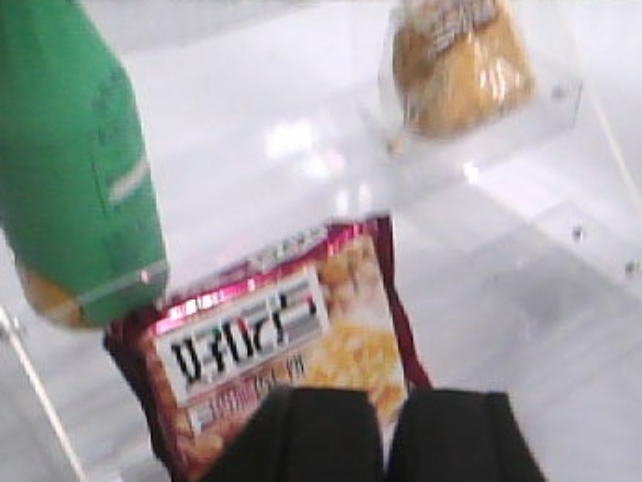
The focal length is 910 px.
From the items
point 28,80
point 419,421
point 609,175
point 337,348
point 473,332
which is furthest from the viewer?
point 609,175

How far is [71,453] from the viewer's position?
392mm

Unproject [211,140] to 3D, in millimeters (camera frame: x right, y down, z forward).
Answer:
(-86, -79, 725)

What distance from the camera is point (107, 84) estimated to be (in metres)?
0.363

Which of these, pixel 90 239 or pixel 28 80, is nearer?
pixel 28 80

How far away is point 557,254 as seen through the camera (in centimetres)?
60.6

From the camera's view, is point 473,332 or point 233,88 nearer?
point 473,332

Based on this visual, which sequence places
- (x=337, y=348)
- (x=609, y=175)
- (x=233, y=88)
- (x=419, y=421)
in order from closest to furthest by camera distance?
(x=419, y=421) → (x=337, y=348) → (x=609, y=175) → (x=233, y=88)

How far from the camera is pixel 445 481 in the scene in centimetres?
9.3

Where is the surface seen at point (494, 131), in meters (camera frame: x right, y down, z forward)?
(0.099, -0.063, 0.519)

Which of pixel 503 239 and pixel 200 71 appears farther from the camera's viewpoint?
pixel 200 71

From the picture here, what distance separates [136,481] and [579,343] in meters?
0.266

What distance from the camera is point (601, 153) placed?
2.280 ft

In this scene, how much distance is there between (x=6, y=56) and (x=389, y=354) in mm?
226

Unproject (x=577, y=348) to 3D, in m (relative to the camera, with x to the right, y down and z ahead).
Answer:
(0.155, 0.065, 0.540)

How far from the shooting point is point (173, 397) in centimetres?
39.8

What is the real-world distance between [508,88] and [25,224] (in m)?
0.277

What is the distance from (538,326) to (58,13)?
0.342m

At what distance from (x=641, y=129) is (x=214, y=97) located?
351 millimetres

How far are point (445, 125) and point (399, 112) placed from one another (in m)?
0.035

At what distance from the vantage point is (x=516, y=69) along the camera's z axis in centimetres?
51.9

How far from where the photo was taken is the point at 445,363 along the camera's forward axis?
0.536m

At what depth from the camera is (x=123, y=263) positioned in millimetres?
408
